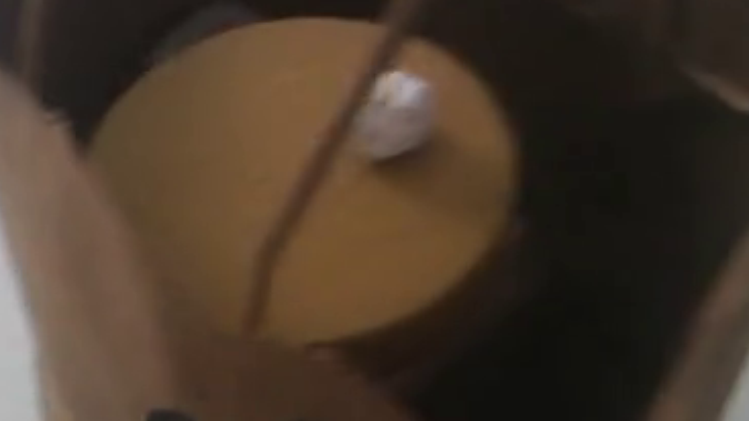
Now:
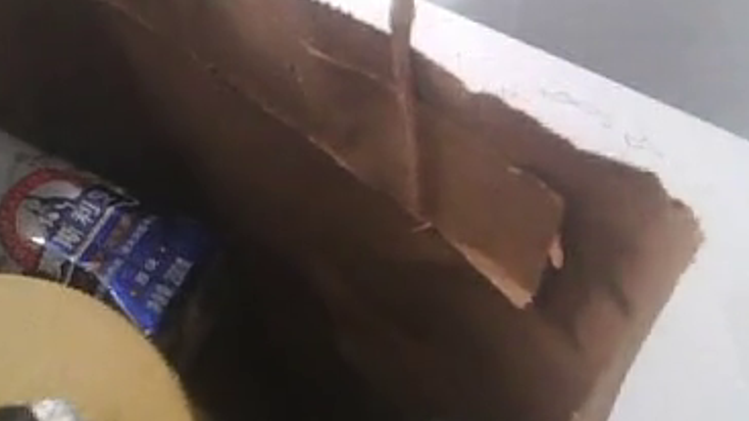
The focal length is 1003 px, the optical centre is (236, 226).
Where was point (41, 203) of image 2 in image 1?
hidden
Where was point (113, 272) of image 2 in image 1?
hidden
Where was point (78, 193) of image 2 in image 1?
hidden
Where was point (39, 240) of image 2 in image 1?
hidden
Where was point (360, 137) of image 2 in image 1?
out of view
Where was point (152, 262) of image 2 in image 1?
hidden
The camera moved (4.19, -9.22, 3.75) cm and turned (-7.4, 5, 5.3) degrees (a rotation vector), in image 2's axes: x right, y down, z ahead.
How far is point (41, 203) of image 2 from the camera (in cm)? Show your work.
In image 1: hidden, so can't triangulate
Estimated depth ~ 30.3 cm
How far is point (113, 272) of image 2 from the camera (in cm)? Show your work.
In image 1: hidden, so can't triangulate
Estimated depth ~ 28.9 cm
